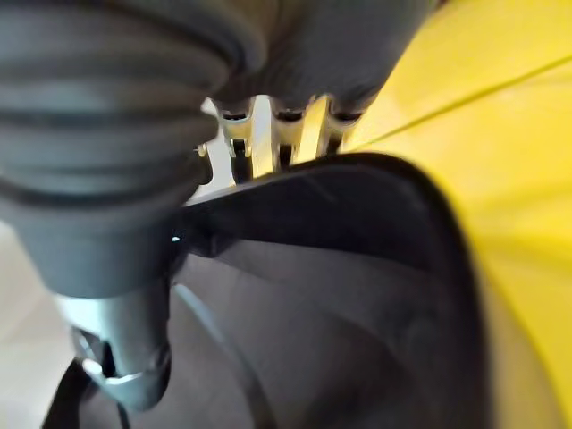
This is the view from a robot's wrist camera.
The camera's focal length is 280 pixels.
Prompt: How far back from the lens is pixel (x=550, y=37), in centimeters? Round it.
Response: 14 centimeters

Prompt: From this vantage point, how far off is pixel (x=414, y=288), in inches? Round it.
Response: 5 inches

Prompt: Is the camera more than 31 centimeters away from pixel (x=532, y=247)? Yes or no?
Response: No

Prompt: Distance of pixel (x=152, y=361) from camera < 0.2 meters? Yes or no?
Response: Yes

